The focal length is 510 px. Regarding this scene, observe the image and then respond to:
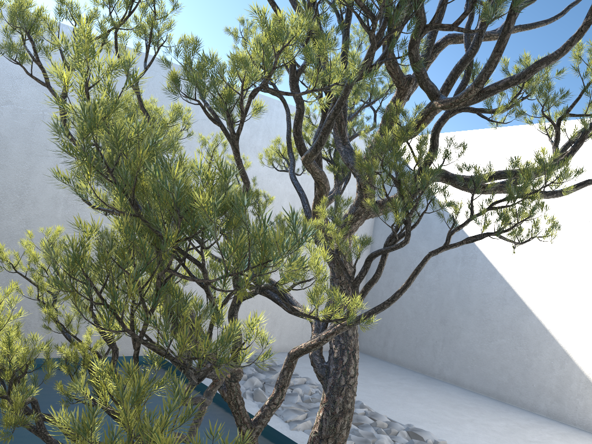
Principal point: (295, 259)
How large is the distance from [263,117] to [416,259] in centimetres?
239

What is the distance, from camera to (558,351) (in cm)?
466

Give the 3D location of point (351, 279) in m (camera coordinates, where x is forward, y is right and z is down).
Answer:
(1.84, 0.20, 0.07)

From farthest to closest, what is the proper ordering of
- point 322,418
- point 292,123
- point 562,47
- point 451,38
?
point 292,123 > point 322,418 > point 451,38 > point 562,47

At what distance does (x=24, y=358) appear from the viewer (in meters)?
1.44

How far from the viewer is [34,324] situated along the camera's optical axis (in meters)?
4.25

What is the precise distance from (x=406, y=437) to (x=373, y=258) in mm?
2268

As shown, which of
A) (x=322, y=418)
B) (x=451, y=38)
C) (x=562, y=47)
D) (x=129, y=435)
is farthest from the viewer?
(x=322, y=418)

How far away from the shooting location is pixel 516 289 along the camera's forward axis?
5.02m

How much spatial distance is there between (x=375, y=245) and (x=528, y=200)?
4.91 meters

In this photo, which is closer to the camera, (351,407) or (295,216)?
(295,216)

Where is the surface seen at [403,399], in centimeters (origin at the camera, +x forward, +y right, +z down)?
(460, 97, 127)

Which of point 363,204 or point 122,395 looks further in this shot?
point 363,204

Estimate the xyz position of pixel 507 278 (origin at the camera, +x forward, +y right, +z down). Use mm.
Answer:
(5108, 2111, 198)

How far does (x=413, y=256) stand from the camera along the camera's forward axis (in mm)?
6041

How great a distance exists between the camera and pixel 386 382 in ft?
16.9

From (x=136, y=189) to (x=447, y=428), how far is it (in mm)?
3730

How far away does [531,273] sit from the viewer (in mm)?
4923

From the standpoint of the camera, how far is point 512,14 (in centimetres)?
133

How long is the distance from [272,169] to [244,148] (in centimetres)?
41

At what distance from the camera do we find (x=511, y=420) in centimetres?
443

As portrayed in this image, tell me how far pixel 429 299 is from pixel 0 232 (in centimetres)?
429

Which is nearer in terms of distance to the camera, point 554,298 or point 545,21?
point 545,21
